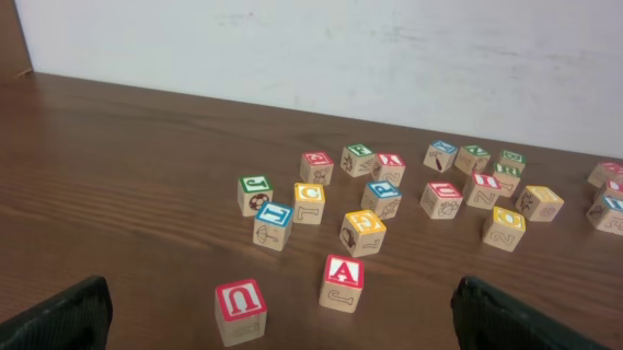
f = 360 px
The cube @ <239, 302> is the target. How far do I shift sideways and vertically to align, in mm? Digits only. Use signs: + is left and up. (27, -119)
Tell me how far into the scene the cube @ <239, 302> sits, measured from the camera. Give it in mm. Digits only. 248
